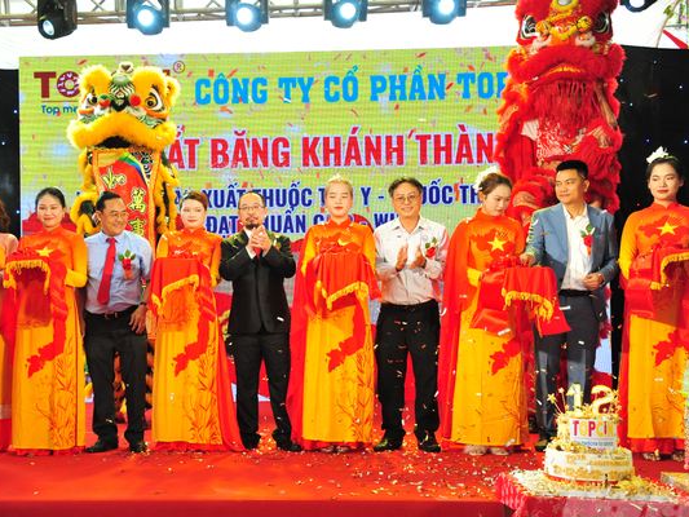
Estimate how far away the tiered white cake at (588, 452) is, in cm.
260.5
